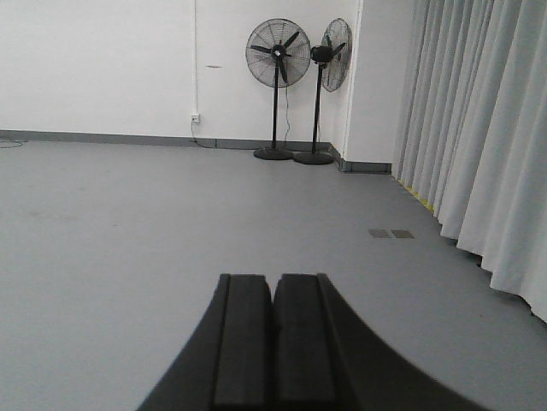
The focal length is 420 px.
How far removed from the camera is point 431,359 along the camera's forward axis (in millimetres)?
1474

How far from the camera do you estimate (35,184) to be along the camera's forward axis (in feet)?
10.00

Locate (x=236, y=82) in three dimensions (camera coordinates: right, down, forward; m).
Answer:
(-0.355, -1.072, 4.166)

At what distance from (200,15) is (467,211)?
118.67 inches

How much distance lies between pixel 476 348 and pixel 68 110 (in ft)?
13.48

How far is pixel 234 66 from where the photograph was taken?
162.22 inches

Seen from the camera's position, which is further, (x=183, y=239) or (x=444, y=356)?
(x=183, y=239)

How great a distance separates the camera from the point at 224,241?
7.511 ft

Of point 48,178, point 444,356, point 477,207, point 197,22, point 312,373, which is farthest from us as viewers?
point 197,22

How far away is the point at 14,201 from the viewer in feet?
8.89

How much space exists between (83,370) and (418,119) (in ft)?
8.42

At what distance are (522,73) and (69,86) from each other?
3.88 meters

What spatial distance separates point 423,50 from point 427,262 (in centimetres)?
162.0

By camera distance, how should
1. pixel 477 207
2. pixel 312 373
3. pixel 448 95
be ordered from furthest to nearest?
pixel 448 95 → pixel 477 207 → pixel 312 373

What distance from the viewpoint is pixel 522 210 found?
1.71 metres

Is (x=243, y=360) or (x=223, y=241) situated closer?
(x=243, y=360)

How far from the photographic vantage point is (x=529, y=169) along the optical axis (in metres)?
1.66

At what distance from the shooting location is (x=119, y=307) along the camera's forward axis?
1.68 m

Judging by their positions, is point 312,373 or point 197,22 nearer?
point 312,373

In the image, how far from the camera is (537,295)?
66.40 inches

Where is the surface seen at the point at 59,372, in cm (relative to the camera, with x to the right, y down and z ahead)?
(-66.9, 56.7, 134.4)

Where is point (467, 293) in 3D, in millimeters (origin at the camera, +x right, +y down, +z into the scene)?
(868, 451, 1895)

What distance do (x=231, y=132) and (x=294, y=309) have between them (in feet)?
14.07
